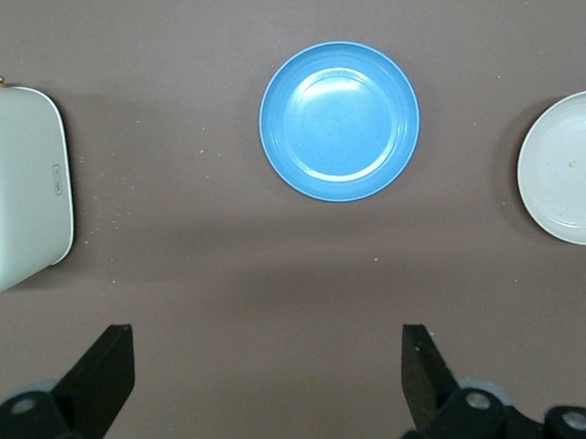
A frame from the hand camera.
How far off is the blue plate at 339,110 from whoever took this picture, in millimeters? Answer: Approx. 582 mm
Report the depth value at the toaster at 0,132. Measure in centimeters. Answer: Approx. 45.9 cm
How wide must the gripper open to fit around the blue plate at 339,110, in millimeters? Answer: Approx. 199 mm
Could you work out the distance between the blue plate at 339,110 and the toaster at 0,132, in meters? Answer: Approx. 0.377 m
